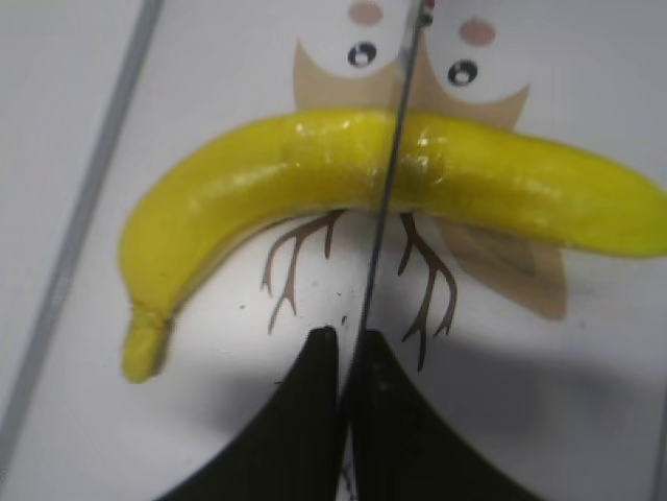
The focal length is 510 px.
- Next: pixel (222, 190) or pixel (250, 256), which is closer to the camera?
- pixel (222, 190)
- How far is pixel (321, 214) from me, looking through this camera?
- 0.177 m
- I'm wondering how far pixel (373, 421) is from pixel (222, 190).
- 0.088 m
